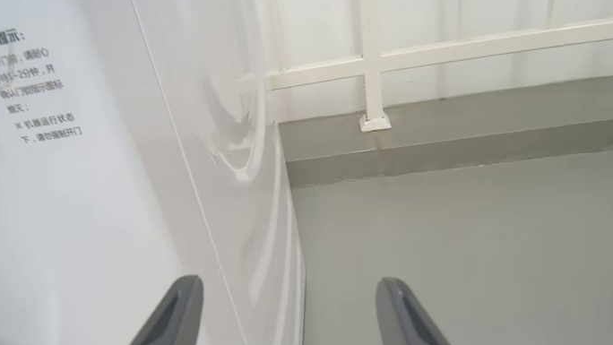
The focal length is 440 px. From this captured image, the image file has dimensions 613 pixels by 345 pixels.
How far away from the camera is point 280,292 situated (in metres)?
0.495

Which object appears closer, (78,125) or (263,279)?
(78,125)

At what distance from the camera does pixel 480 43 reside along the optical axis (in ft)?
3.575

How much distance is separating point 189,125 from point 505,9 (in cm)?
101.2

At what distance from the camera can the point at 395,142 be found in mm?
1081

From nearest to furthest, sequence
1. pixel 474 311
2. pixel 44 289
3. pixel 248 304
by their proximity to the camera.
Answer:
pixel 44 289, pixel 248 304, pixel 474 311

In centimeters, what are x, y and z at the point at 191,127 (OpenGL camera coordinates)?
(-7.3, 2.8, -28.0)

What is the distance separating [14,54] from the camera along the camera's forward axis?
0.180 meters

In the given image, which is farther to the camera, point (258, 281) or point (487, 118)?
point (487, 118)

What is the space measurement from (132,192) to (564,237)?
0.800m

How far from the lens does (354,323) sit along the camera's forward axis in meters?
0.670

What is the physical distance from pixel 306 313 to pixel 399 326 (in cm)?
64.9

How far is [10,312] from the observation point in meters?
0.269

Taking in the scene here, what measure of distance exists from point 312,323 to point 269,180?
0.289m

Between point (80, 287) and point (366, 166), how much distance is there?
89.2 cm

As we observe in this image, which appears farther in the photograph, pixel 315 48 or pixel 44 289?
pixel 315 48

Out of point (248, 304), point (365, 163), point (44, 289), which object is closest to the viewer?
point (44, 289)

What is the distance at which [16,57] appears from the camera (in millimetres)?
180

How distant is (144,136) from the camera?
0.687 feet

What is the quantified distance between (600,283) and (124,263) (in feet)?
2.347

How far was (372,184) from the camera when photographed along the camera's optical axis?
1087 millimetres

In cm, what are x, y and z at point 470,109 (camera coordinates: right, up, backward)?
(41.0, 15.1, -117.5)

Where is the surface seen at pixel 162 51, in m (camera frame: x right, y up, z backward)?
(-0.079, 0.065, -0.249)
